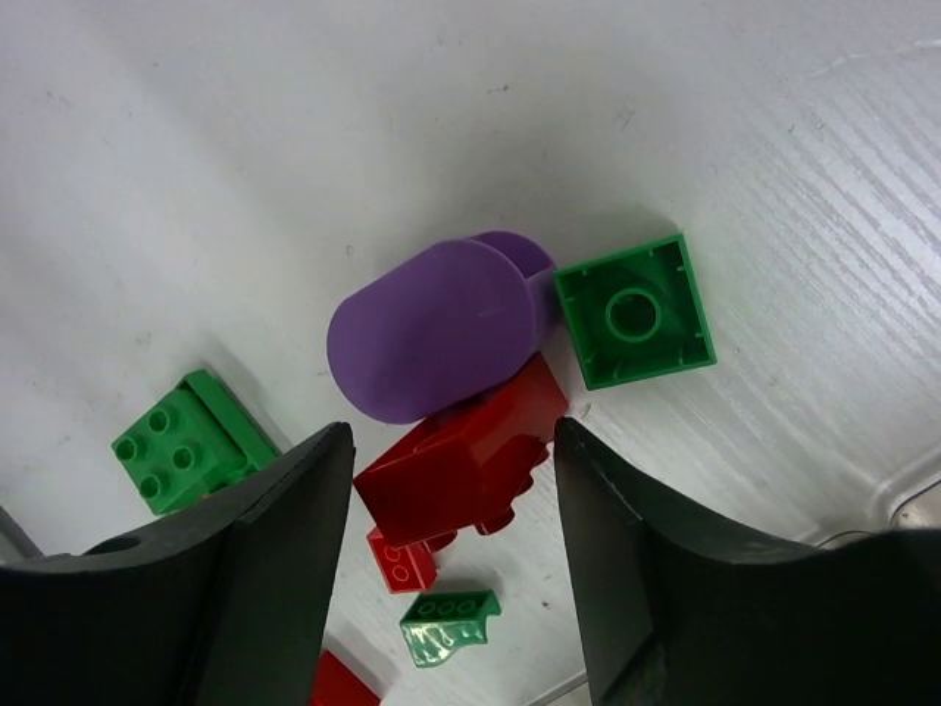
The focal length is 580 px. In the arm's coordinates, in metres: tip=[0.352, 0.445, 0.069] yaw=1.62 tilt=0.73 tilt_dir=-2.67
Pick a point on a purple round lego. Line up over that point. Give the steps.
Purple round lego: pixel (446, 327)
Going straight down, the gripper lands at: (453, 432)
Offset right in the image ≈ -0.002 m
Offset up in the image ≈ 0.027 m
Image right, in the arm's axes = (cos(yaw), sin(yaw)) = (cos(1.62), sin(1.62)) = (-0.049, 0.999)
Image up, in the arm's axes = (-sin(yaw), cos(yaw)) = (-0.999, -0.049)
Move = offset right × image right + offset up × image up = -0.002 × (-0.049, 0.999) + 0.027 × (-0.999, -0.049) = (-0.027, -0.003) m
Target = tip + move = (0.352, 0.445) + (-0.027, -0.003) = (0.325, 0.442) m
Distance to move = √((-0.027)² + (-0.003)²) = 0.027 m
Lined up already (within 0.02 m)? 0.027 ≥ 0.02, so no
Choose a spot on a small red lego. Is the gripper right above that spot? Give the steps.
Small red lego: pixel (456, 471)
Going straight down, the gripper lands at: (453, 432)
Offset right in the image ≈ 0.011 m
Offset up in the image ≈ 0.001 m
Image right, in the arm's axes = (cos(yaw), sin(yaw)) = (cos(1.62), sin(1.62)) = (-0.049, 0.999)
Image up, in the arm's axes = (-sin(yaw), cos(yaw)) = (-0.999, -0.049)
Move = offset right × image right + offset up × image up = 0.011 × (-0.049, 0.999) + 0.001 × (-0.999, -0.049) = (-0.002, 0.011) m
Target = tip + move = (0.352, 0.445) + (-0.002, 0.011) = (0.350, 0.456) m
Distance to move = √((-0.002)² + 0.011²) = 0.011 m
Lined up (within 0.02 m)? 0.011 < 0.02, so yes
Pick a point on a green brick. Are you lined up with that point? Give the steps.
Green brick: pixel (632, 308)
Going straight down, the gripper lands at: (453, 432)
Offset right in the image ≈ 0.041 m
Offset up in the image ≈ 0.030 m
Image right, in the arm's axes = (cos(yaw), sin(yaw)) = (cos(1.62), sin(1.62)) = (-0.049, 0.999)
Image up, in the arm's axes = (-sin(yaw), cos(yaw)) = (-0.999, -0.049)
Move = offset right × image right + offset up × image up = 0.041 × (-0.049, 0.999) + 0.030 × (-0.999, -0.049) = (-0.032, 0.039) m
Target = tip + move = (0.352, 0.445) + (-0.032, 0.039) = (0.320, 0.484) m
Distance to move = √((-0.032)² + 0.039²) = 0.050 m
Lined up (within 0.02 m)? 0.050 ≥ 0.02, so no
